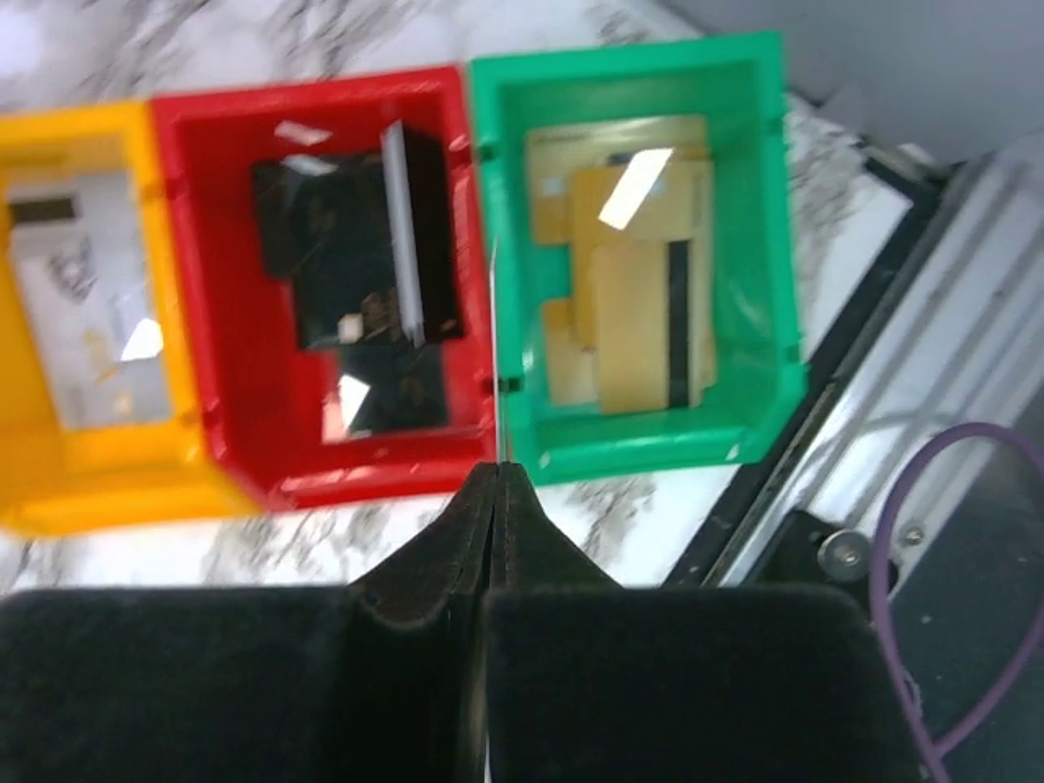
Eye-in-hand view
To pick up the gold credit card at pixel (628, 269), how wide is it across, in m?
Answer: 0.036
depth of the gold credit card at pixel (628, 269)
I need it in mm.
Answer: 313
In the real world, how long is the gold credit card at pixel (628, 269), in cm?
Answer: 8.5
